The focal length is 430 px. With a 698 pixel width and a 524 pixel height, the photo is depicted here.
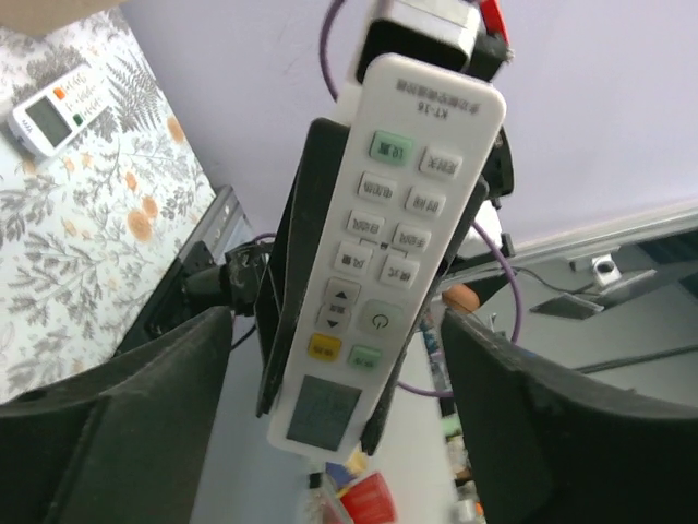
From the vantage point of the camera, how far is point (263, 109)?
70.7cm

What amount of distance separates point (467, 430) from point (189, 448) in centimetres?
7.5

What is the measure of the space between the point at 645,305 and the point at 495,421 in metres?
3.654

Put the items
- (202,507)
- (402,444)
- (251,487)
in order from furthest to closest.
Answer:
(402,444)
(251,487)
(202,507)

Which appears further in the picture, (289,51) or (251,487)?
(289,51)

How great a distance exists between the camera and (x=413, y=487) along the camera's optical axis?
2.277m

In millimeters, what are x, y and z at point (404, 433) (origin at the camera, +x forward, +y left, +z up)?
(2563, -382, -1008)

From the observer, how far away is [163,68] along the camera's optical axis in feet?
2.183

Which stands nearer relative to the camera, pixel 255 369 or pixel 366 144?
pixel 366 144

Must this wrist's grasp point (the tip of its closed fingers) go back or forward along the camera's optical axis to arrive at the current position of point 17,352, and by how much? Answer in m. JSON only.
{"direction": "forward", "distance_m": 0.170}

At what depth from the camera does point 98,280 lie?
0.419 m

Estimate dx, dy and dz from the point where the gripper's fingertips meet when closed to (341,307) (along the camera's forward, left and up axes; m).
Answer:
(-0.019, -0.002, 0.005)

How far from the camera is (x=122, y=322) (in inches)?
17.14

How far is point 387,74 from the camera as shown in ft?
0.324

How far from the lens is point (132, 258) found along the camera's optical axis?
0.478m

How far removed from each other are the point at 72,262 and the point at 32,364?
10.2cm

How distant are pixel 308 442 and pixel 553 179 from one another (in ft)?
2.462

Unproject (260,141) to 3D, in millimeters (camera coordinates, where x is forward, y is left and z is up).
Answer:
(738, 139, 215)

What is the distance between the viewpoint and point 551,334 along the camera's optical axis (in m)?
2.978

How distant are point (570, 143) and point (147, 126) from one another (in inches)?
26.53

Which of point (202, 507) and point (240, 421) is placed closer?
point (202, 507)

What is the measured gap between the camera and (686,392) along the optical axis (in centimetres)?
249.8

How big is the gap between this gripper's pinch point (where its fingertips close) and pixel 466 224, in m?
0.076

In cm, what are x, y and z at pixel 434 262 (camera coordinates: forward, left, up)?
(12.0, -2.6, 0.1)

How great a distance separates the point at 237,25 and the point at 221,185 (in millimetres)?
262

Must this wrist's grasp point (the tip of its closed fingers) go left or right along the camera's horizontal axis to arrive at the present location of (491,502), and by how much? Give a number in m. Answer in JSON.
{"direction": "right", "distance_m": 0.037}

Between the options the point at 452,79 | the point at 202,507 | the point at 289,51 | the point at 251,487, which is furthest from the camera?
the point at 289,51
